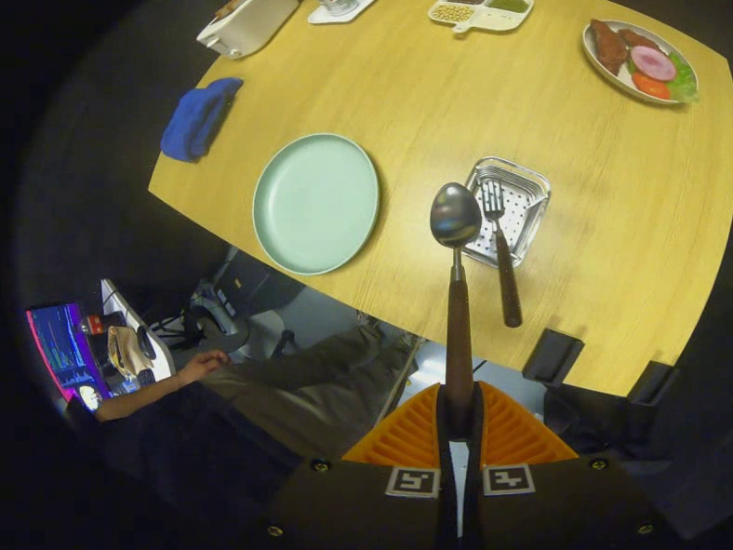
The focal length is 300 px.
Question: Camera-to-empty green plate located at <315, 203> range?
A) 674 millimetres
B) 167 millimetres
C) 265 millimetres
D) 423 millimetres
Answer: D

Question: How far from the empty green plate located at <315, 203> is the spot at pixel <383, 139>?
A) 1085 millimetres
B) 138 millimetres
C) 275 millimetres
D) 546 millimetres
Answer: B

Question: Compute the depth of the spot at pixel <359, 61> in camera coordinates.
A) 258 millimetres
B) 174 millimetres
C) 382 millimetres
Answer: C

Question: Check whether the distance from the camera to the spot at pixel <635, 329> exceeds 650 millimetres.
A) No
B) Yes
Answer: A

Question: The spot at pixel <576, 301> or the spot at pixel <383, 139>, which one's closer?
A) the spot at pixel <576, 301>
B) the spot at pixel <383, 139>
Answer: A

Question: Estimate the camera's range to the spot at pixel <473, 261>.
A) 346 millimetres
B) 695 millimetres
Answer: A

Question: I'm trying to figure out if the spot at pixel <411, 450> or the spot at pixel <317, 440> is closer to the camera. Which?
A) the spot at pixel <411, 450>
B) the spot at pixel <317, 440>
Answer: A

